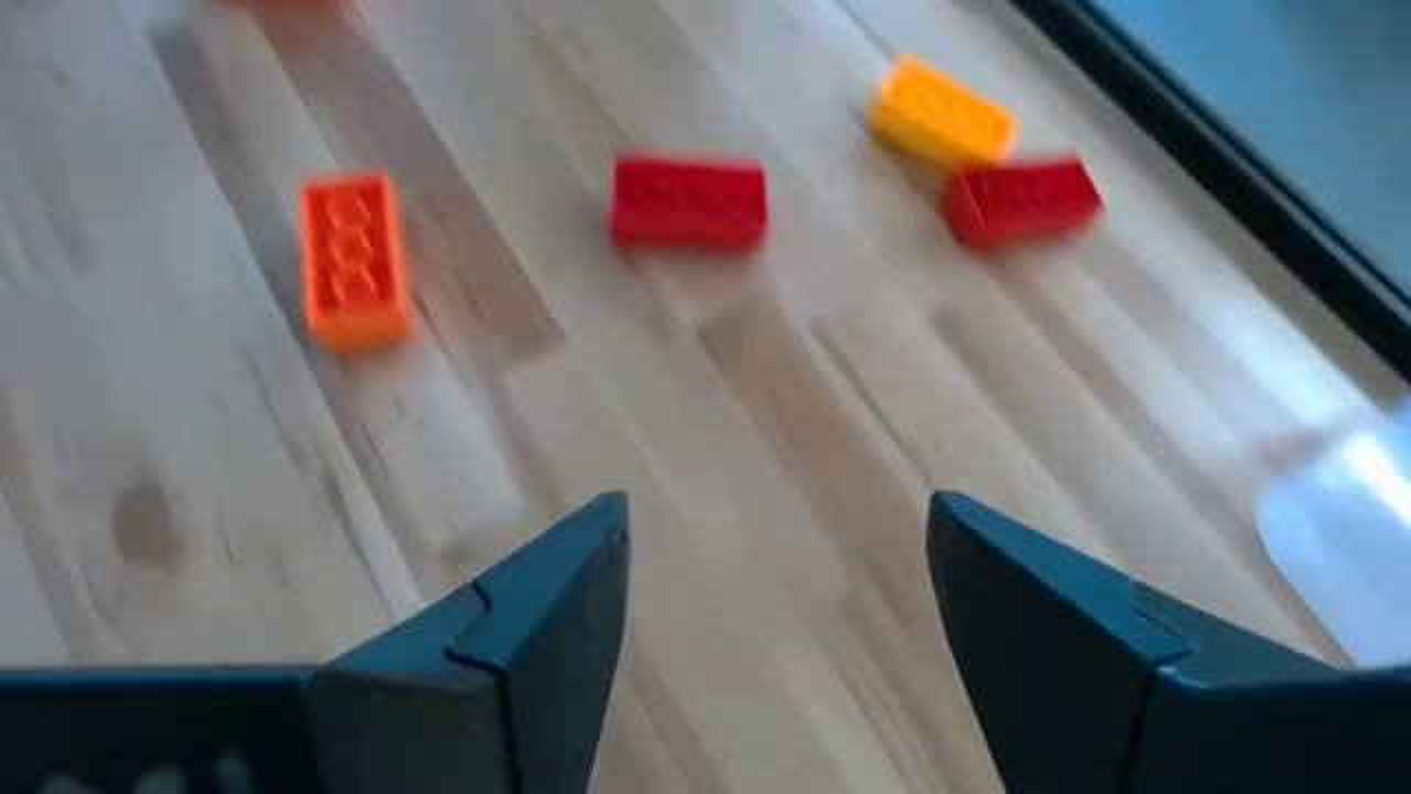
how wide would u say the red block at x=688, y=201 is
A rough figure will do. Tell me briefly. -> Width-wise, the red block at x=688, y=201 comes in at 0.04 meters.
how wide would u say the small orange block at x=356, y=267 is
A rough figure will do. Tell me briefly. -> Width-wise, the small orange block at x=356, y=267 comes in at 0.03 meters.
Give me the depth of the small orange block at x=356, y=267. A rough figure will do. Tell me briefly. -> In camera coordinates, the small orange block at x=356, y=267 has a depth of 0.26 meters.
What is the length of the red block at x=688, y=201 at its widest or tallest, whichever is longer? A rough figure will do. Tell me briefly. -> The maximum extent of the red block at x=688, y=201 is roughly 0.06 meters.
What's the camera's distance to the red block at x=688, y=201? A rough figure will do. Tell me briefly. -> In this image, the depth of the red block at x=688, y=201 is roughly 0.29 meters.
